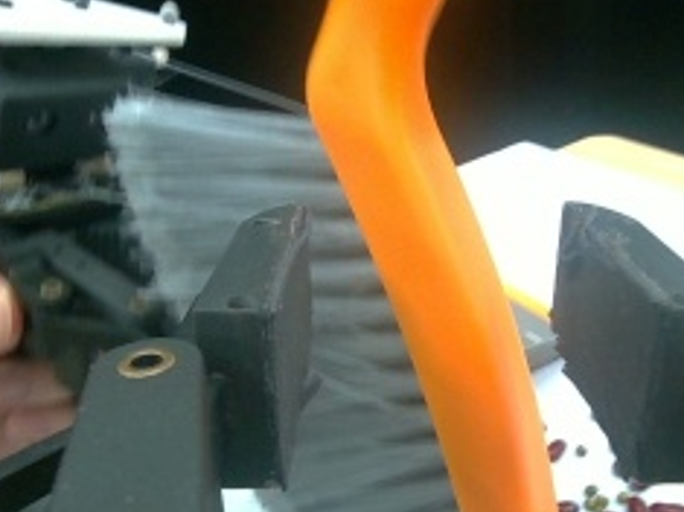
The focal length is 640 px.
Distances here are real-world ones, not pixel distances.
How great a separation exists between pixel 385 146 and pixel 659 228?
42.8cm

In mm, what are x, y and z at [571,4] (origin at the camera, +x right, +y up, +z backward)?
(472, 516, -1265)

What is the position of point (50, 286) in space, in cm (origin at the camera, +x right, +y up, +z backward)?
(-7.7, -0.8, -17.4)

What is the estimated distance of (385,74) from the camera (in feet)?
0.263

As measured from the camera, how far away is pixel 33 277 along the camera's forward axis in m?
0.175

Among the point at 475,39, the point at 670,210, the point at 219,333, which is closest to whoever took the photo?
the point at 219,333

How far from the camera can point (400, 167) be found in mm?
79

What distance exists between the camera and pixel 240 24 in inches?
39.87

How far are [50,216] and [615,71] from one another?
1339mm

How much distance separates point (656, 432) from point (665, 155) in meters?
0.579

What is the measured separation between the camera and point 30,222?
191mm

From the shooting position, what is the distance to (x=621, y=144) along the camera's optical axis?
0.618 meters

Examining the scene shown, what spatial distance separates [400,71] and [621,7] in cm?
137.9

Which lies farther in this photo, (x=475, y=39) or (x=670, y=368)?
(x=475, y=39)

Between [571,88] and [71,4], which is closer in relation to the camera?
[71,4]

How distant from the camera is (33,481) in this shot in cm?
7.3

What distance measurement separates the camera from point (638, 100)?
51.38 inches
